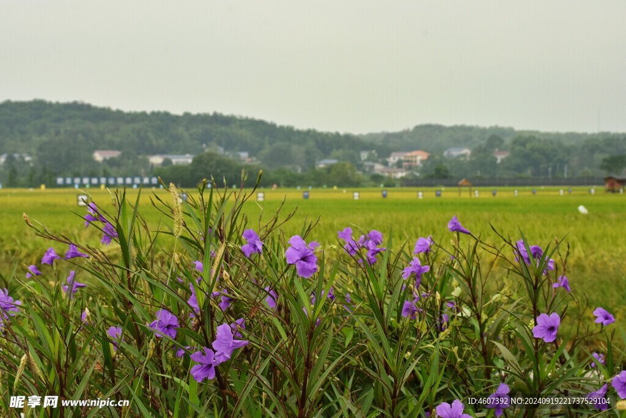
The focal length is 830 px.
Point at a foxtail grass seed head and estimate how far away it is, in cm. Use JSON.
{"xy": [176, 210], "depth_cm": 104.2}
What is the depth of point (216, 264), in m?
0.99
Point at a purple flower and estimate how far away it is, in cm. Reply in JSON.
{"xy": [301, 257], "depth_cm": 102.1}
